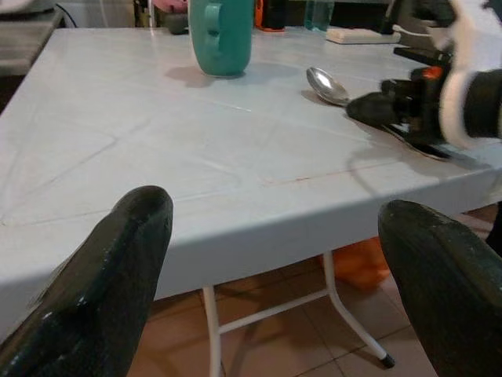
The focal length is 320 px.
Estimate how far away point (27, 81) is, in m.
0.371
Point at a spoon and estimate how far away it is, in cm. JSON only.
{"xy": [327, 85], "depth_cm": 35.1}
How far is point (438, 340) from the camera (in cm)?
6.9
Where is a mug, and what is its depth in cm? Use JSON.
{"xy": [222, 35], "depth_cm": 35.9}
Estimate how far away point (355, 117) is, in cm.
30.5
